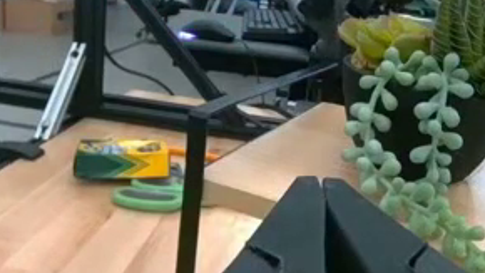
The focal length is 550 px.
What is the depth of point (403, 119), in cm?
27.2
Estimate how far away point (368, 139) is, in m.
0.268
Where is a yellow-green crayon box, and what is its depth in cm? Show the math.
Location: (112, 159)
Opposite edges: (76, 158), (168, 158)
Size in pixels = 168 − 76 = 92 px
Real size ≈ 9.8 cm
Depth = focal length × real size / size in pixels = 550 × 9.8 / 92 = 58.6 cm
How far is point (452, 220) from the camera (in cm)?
23.1
